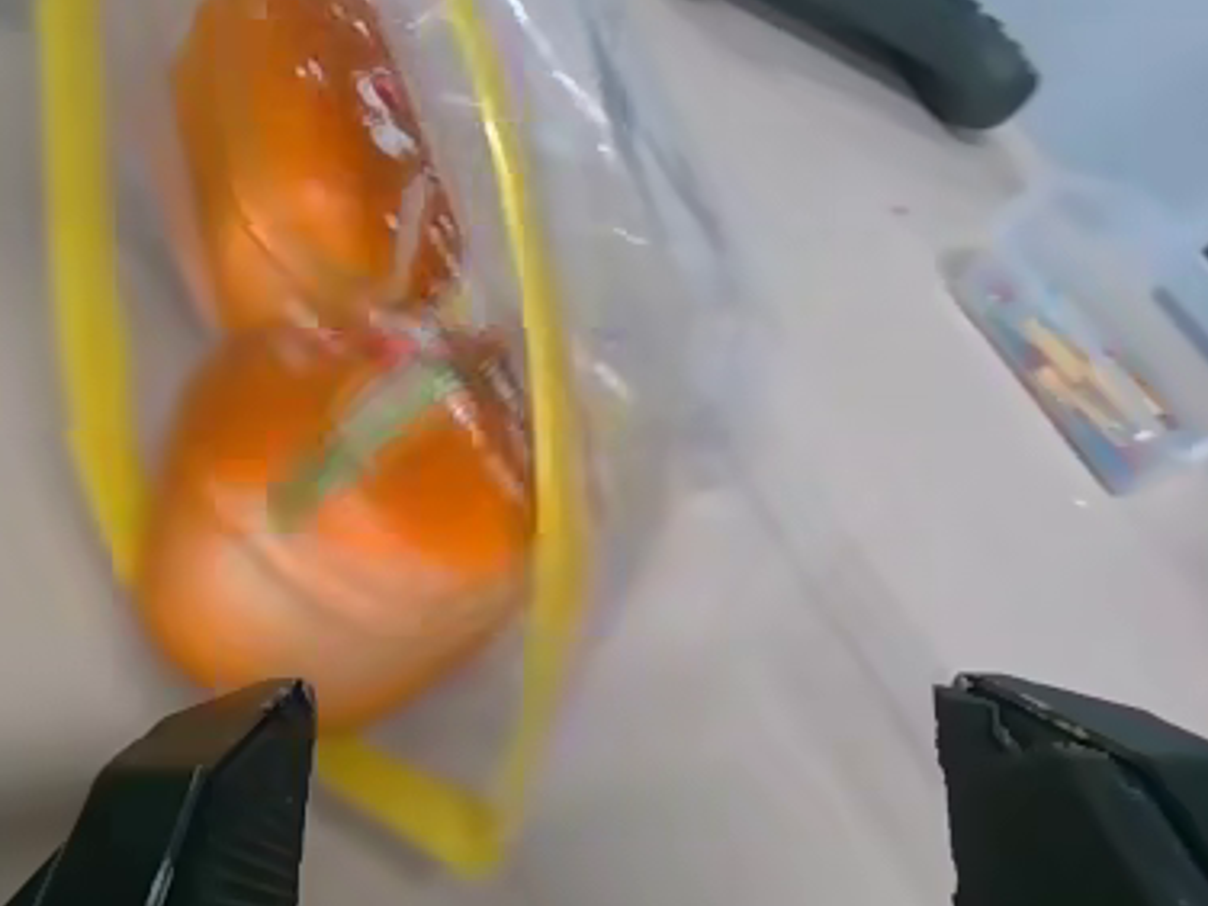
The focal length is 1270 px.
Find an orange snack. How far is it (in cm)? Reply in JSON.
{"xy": [326, 223], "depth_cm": 14.4}
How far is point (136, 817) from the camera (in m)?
0.074
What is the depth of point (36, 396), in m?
0.163
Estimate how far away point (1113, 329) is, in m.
0.453
